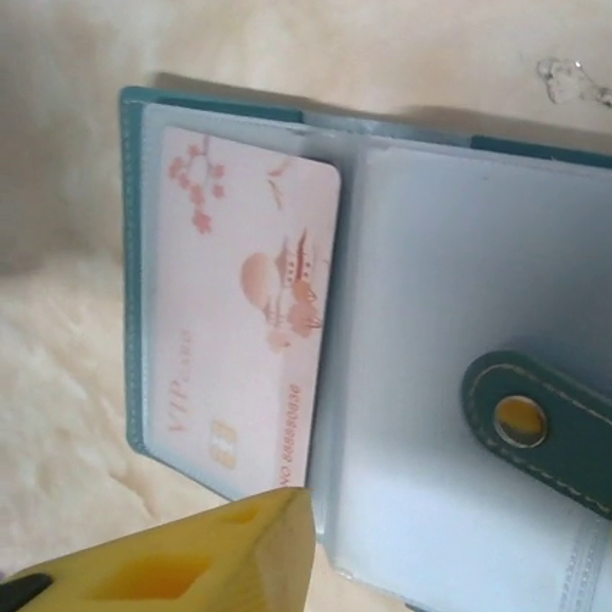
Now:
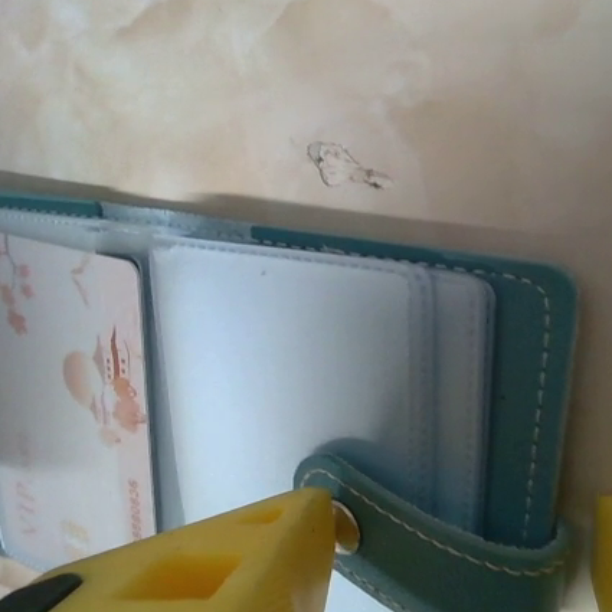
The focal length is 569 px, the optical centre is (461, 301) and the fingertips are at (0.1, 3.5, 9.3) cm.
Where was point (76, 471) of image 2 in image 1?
[237, 373]
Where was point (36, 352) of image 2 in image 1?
[217, 251]
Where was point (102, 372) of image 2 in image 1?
[283, 275]
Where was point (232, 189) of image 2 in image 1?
[446, 102]
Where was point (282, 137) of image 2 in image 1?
[511, 52]
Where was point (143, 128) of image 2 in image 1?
[357, 41]
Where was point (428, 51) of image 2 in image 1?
out of view
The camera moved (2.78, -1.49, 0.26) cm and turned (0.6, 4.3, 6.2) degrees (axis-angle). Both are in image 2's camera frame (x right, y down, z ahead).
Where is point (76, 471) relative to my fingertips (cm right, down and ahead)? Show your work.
In image 1: (237, 373)
Lens distortion: small
With the camera's turn undone = (237, 373) rotated by (-0.6, -4.3, -6.2) degrees = (196, 408)
Parallax in x = 196 − 76 = 120 px
Pixels from centre = 196 − 461 = -265 px
Depth = (focal length × move right − pixels from centre × move ahead) ÷ parallax = (569 × 2.78 − (-265) × 0.26) ÷ 120 = (1581.82 − (-68.9)) ÷ 120 = 1650.72 ÷ 120 = 13.8 cm
Right of the camera ≈ -9.5 cm
Down from the camera ≈ 4.2 cm
From the fingertips = (right, down, depth) − fingertips = (-9.5, 4.2, 13.8) − (0.1, 3.5, 9.3) = (-9.6, 0.7, 4.5) cm
Between the fingers? no
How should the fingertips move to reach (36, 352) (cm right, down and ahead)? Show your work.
In image 1: (217, 251)
Lens distortion: small
With the camera's turn undone = (217, 251) rotated by (-0.6, -4.3, -6.2) degrees = (161, 285)
Parallax in x = 161 − 36 = 125 px
Pixels from centre = 161 − 461 = -300 px
Depth = (focal length × move right − pixels from centre × move ahead) ÷ parallax = (569 × 2.78 − (-300) × 0.26) ÷ 125 = (1581.82 − (-78)) ÷ 125 = 1659.82 ÷ 125 = 13.3 cm
Right of the camera ≈ -10.1 cm
Down from the camera ≈ 1.2 cm
From the fingertips = (right, down, depth) − fingertips = (-10.1, 1.2, 13.3) − (0.1, 3.5, 9.3) = (-10.2, -2.3, 4.0) cm
Between the fingers? no
